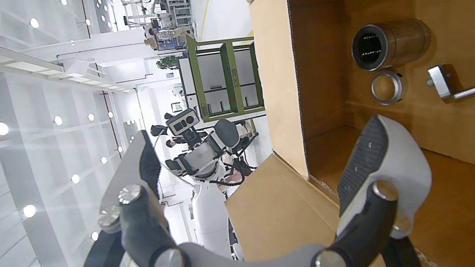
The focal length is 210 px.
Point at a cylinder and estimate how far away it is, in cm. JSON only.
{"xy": [397, 42], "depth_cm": 20.6}
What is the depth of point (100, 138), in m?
5.38
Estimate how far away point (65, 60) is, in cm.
404.2
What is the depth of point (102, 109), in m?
5.74
